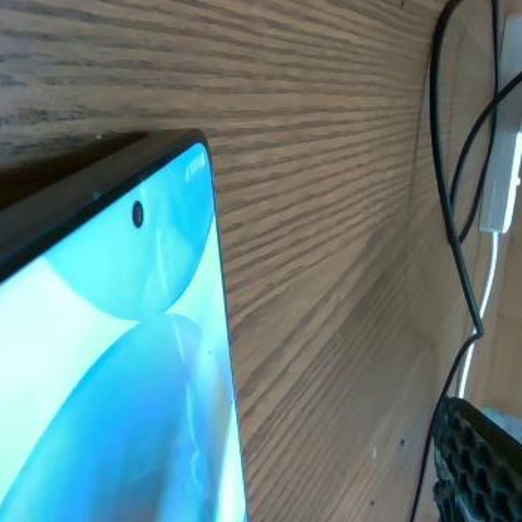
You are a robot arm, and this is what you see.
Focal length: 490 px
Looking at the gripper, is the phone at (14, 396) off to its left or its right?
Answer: left
